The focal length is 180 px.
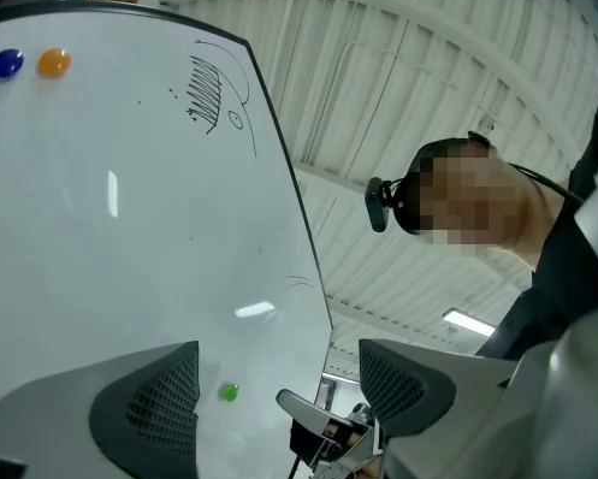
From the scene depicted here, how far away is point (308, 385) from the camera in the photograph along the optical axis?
557 millimetres

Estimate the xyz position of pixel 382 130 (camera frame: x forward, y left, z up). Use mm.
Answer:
(1274, -657, 858)

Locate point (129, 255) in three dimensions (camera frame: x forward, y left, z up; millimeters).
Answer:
(118, 145, -12)

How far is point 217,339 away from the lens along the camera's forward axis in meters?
0.202

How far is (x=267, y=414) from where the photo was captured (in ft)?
0.960

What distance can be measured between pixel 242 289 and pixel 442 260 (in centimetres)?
225.9

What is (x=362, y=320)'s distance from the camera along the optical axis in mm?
2616

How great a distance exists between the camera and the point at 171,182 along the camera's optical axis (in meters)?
0.163

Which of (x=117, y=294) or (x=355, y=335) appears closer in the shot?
(x=117, y=294)

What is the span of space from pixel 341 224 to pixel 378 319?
6.044ft

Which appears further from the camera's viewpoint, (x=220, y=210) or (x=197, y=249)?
(x=220, y=210)

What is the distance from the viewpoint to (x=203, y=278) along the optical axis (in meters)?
0.196

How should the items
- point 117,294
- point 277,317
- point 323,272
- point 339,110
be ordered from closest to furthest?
point 117,294 < point 277,317 < point 339,110 < point 323,272

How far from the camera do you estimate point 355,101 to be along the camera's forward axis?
1198mm

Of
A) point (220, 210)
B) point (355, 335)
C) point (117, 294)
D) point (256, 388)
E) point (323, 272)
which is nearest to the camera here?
point (117, 294)

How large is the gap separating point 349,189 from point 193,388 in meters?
1.598

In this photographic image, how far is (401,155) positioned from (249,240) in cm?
156.1

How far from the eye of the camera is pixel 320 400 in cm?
407.5

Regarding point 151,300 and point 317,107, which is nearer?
point 151,300

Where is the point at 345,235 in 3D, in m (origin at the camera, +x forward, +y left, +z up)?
(1.949, -0.508, 0.048)

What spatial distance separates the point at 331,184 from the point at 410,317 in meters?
2.406

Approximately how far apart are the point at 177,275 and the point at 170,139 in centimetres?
15.0

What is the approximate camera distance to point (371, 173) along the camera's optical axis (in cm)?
150.7
